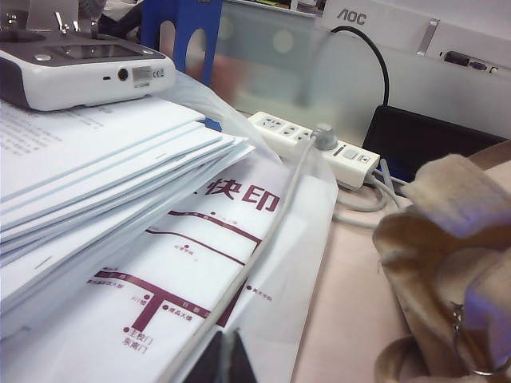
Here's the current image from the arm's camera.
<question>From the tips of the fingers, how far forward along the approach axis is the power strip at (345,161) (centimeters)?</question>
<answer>Around 37 cm to go.</answer>
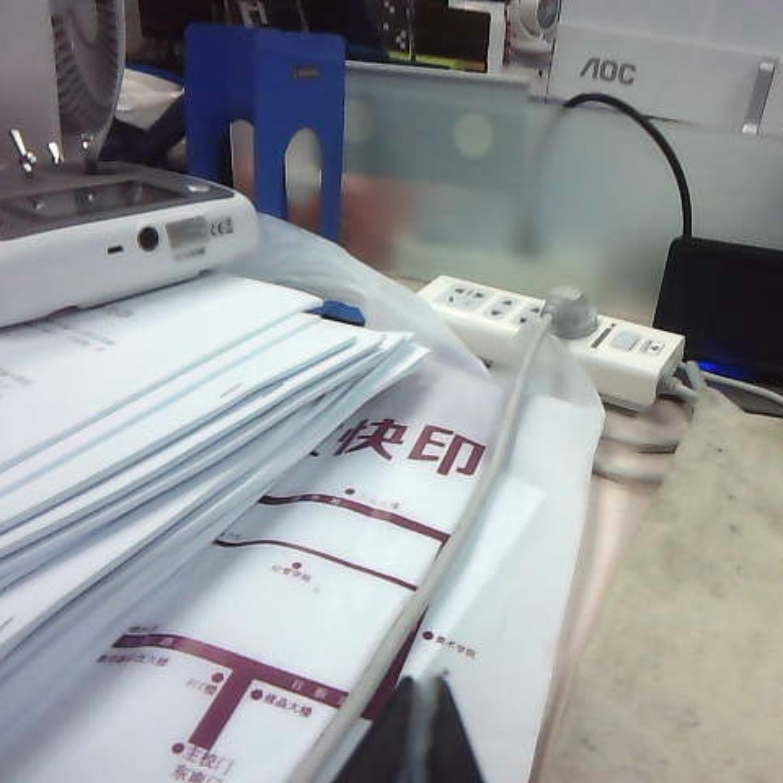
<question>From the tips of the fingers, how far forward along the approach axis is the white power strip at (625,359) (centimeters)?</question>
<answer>Around 36 cm to go.</answer>
